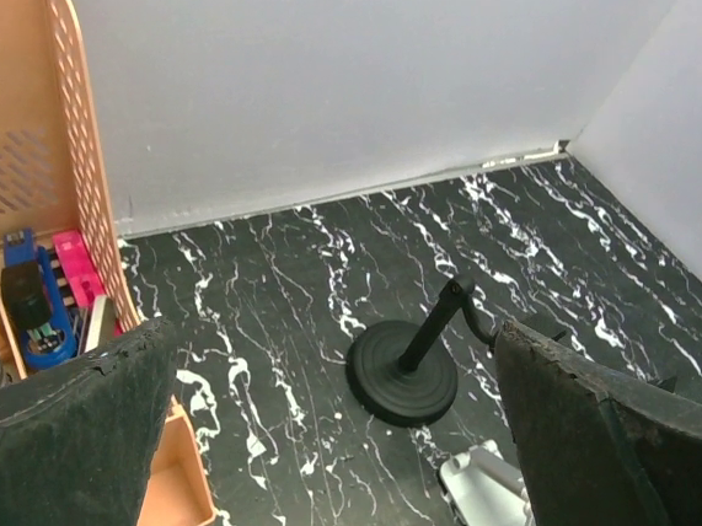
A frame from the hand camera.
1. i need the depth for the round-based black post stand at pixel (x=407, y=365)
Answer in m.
0.508 m.
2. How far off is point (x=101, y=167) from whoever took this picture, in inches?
14.0 in.
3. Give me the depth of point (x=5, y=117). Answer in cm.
40.0 cm.
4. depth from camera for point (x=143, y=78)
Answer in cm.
45.6 cm.
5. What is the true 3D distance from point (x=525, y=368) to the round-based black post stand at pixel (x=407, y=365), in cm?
38.9 cm.
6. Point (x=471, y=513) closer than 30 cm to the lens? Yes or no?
No.
